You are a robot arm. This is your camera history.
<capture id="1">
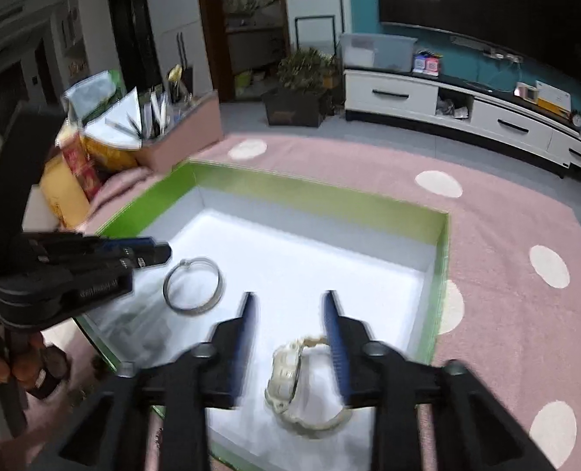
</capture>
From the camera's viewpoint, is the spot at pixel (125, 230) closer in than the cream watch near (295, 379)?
no
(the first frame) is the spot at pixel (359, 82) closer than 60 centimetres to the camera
no
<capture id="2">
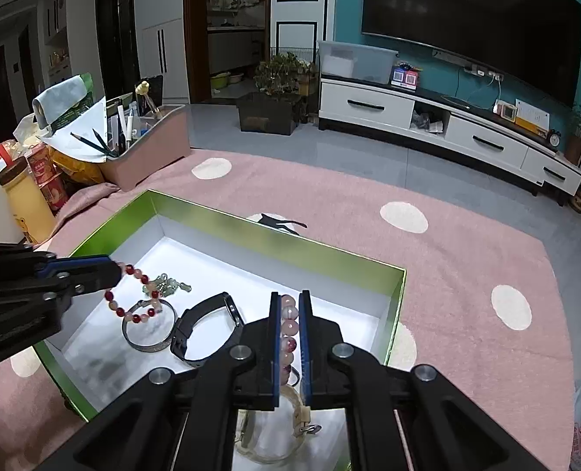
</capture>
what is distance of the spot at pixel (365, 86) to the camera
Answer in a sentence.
The camera is separated from the spot at pixel (365, 86) by 139.4 centimetres.
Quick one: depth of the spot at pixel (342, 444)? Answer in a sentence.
From where the picture was taken, the spot at pixel (342, 444) is about 15.1 centimetres away.
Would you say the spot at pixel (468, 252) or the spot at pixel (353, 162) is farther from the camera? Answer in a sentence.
From the camera's viewpoint, the farther of the spot at pixel (468, 252) and the spot at pixel (353, 162) is the spot at pixel (353, 162).
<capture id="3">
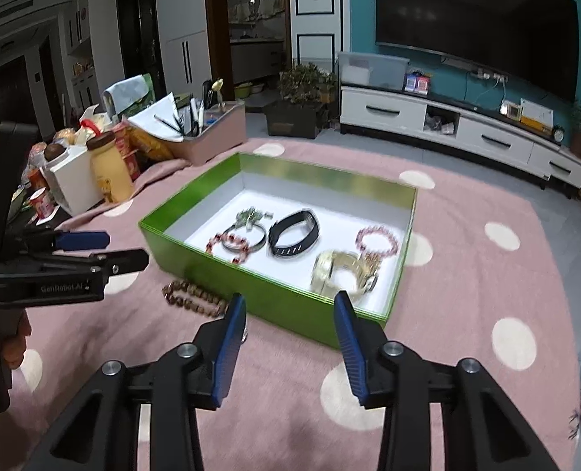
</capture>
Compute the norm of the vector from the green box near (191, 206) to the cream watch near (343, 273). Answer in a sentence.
The direct distance between the green box near (191, 206) and the cream watch near (343, 273) works out to 21.8 centimetres.
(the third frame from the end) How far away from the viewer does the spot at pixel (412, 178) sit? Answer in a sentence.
The spot at pixel (412, 178) has a depth from the camera of 35.2 centimetres.
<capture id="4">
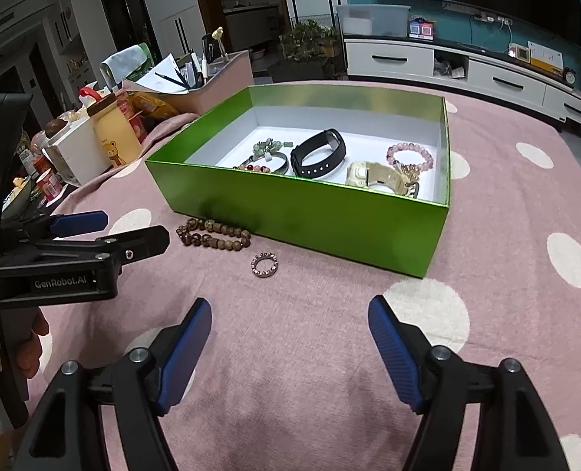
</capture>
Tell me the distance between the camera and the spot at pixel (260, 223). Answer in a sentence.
The distance between the lens and the spot at pixel (260, 223) is 22.8 centimetres.
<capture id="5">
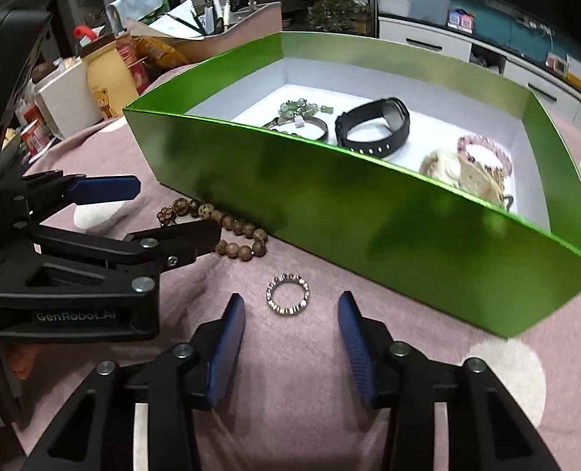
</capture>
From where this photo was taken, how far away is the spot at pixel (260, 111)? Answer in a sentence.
The depth at the spot at pixel (260, 111) is 25.5 centimetres.
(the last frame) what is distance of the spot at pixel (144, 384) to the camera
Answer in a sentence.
The range from the camera to the spot at pixel (144, 384) is 6.4 centimetres.
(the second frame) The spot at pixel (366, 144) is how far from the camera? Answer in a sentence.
The spot at pixel (366, 144) appears at a camera distance of 160.9 centimetres.
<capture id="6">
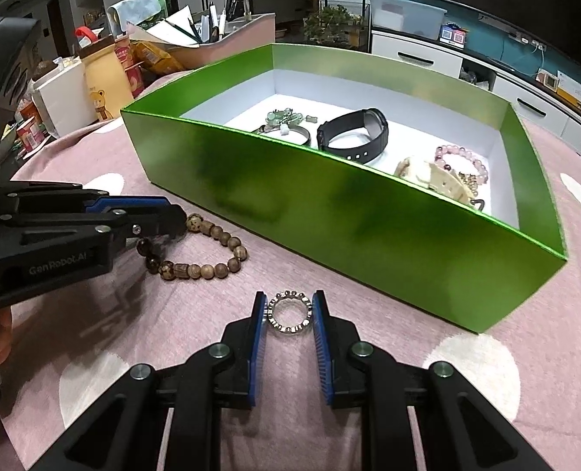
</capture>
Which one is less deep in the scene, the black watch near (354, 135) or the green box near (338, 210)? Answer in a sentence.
Between the black watch near (354, 135) and the green box near (338, 210), the one closer to the camera is the green box.
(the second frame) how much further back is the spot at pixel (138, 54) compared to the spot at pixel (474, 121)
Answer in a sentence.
The spot at pixel (138, 54) is farther from the camera than the spot at pixel (474, 121) by 90.4 centimetres.
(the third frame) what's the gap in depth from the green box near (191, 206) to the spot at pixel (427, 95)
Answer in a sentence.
The spot at pixel (427, 95) is farther from the camera than the green box near (191, 206) by 112.0 centimetres.
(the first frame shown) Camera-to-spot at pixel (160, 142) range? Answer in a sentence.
The spot at pixel (160, 142) is at a depth of 39.9 centimetres.
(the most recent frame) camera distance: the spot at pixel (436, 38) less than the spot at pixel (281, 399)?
no
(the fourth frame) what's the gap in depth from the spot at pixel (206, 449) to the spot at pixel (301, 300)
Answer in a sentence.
Along the optical axis, the spot at pixel (301, 300) is offset behind the spot at pixel (206, 449) by 6.9 centimetres.
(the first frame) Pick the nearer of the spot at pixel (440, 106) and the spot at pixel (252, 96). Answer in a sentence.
Depth-wise, of the spot at pixel (440, 106) and the spot at pixel (252, 96), the nearer is the spot at pixel (440, 106).
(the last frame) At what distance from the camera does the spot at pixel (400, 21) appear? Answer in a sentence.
By my estimate, the spot at pixel (400, 21) is 116.0 centimetres from the camera.
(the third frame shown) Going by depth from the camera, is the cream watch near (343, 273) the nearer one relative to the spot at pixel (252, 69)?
yes
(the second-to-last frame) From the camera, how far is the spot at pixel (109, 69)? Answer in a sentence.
The photo places the spot at pixel (109, 69) at a depth of 26.6 centimetres.
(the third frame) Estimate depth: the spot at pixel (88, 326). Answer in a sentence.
The estimated depth of the spot at pixel (88, 326) from the camera is 24.2 centimetres.
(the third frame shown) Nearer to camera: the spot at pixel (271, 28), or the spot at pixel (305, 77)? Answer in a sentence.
Checking the spot at pixel (271, 28) against the spot at pixel (305, 77), the one with less depth is the spot at pixel (305, 77).
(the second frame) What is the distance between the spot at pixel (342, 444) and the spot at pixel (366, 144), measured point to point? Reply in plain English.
Straight-line distance, the spot at pixel (342, 444) to the spot at pixel (366, 144): 170.0 centimetres.
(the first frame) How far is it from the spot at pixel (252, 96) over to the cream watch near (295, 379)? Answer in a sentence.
Measured point to point, the spot at pixel (252, 96) and the cream watch near (295, 379) are 286.7 centimetres apart.
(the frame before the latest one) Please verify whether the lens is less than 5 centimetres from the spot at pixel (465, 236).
no
